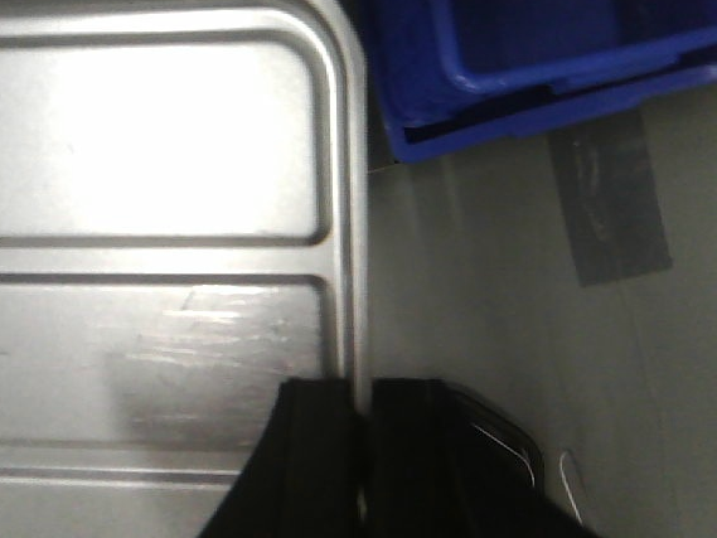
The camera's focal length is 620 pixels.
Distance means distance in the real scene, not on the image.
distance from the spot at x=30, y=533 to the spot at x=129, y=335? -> 52 mm
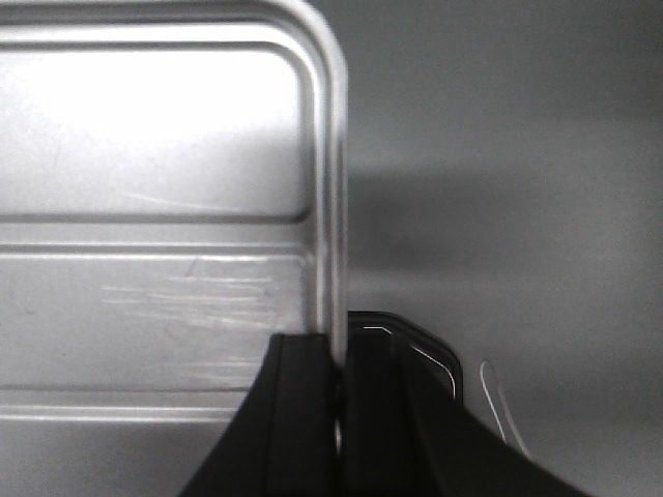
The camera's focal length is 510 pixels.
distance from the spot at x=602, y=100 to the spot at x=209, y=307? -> 991 mm
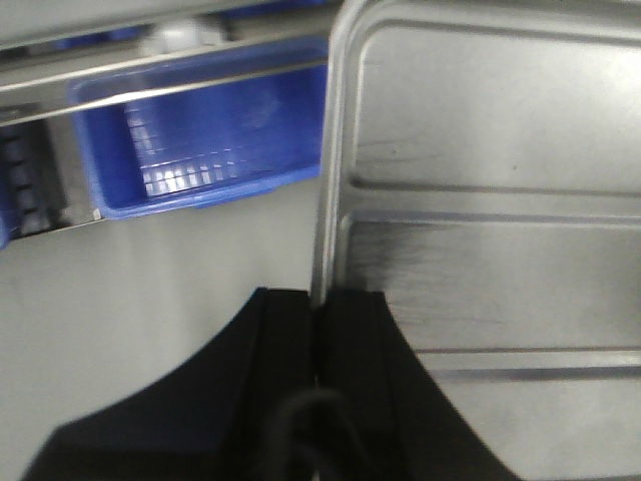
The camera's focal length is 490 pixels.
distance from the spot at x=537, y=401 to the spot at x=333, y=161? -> 94 mm
